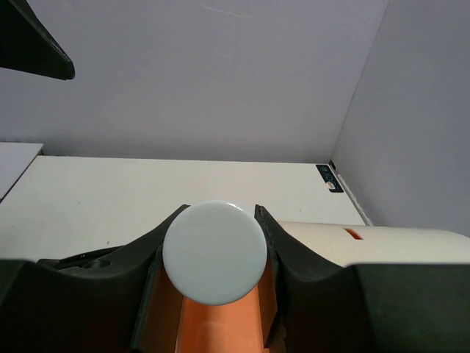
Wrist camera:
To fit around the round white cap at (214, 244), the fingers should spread 0.030 m.
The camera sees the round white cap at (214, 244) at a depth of 0.082 m.
